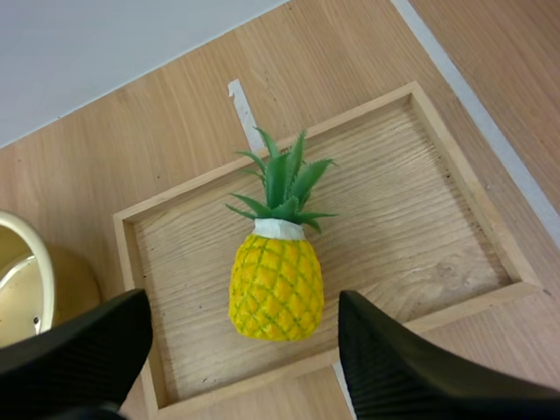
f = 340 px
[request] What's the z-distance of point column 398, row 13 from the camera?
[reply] 290 mm
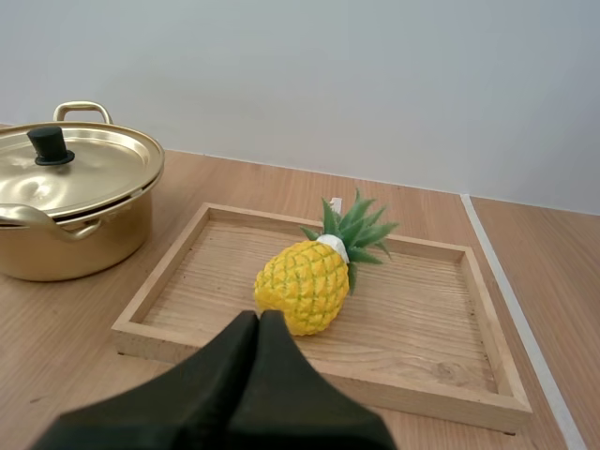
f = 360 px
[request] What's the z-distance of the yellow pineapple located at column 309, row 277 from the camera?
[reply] 229 mm
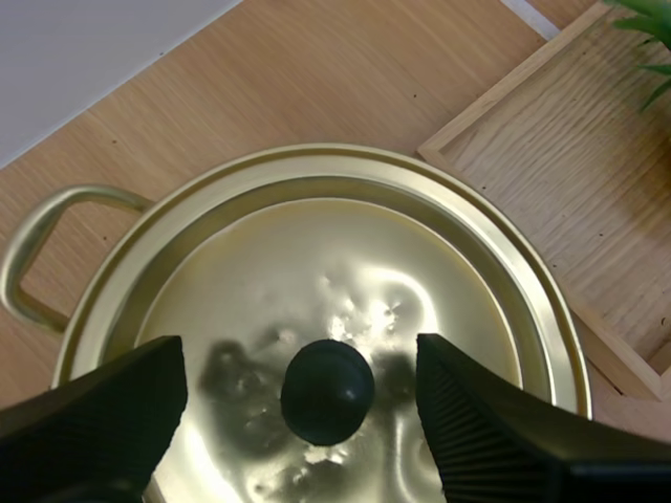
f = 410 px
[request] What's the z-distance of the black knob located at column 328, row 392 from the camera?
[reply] 103 mm
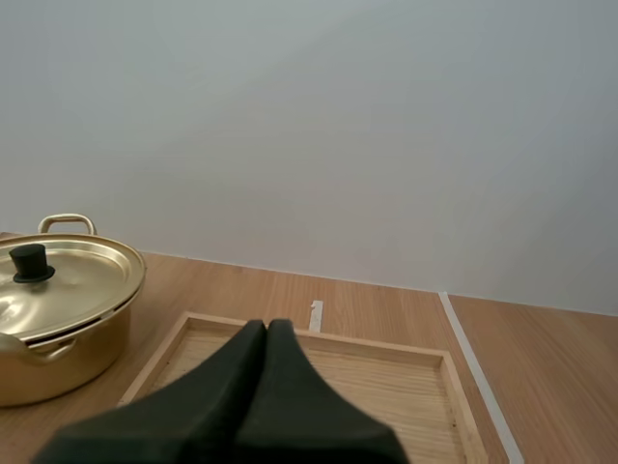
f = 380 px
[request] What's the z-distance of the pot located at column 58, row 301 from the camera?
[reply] 283 mm
